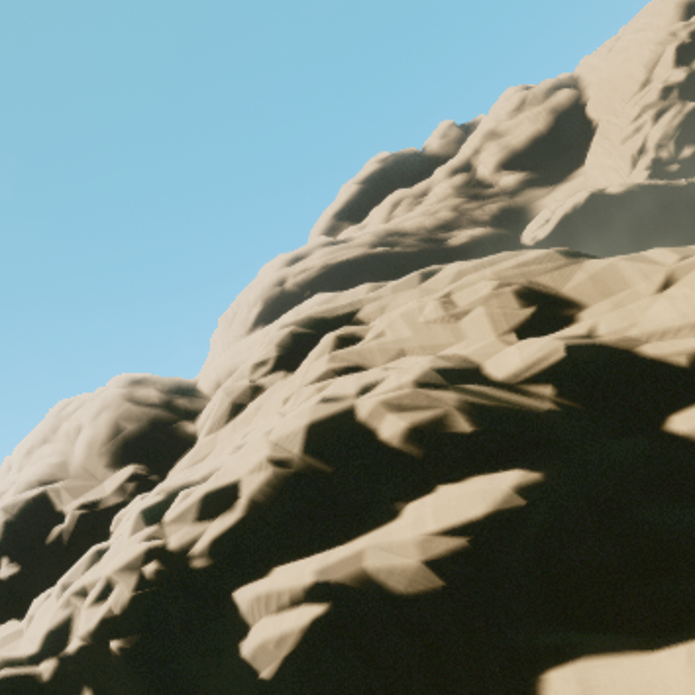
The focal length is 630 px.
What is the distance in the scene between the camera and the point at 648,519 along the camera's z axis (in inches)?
350

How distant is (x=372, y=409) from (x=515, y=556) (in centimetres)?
393

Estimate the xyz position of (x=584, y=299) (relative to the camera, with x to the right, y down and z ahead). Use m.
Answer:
(5.57, -1.09, 14.53)

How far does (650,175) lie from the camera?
201ft

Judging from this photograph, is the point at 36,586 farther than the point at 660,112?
No

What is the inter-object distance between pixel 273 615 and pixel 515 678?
4.09m

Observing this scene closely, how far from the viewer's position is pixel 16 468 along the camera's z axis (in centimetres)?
2544

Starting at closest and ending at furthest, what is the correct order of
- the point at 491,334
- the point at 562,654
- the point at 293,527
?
the point at 562,654 < the point at 293,527 < the point at 491,334

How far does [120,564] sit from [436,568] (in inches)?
278

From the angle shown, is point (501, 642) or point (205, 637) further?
point (205, 637)

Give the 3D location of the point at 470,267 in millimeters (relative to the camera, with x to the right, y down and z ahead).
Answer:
(3581, -2247, 18116)

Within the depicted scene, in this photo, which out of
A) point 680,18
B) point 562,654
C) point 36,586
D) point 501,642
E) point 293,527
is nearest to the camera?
point 562,654

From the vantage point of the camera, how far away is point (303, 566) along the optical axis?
10255mm

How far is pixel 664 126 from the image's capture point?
6218 cm

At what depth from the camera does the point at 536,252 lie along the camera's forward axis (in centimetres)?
1694

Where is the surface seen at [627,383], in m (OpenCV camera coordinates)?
(5.17, 0.69, 11.30)

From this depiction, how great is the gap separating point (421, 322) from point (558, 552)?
8.55m

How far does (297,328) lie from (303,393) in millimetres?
4529

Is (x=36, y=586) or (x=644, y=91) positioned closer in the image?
(x=36, y=586)

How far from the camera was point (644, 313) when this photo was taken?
1261 cm

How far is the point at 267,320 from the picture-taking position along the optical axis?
66386 millimetres

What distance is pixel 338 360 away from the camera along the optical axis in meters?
17.6

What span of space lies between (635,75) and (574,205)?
65.3 ft
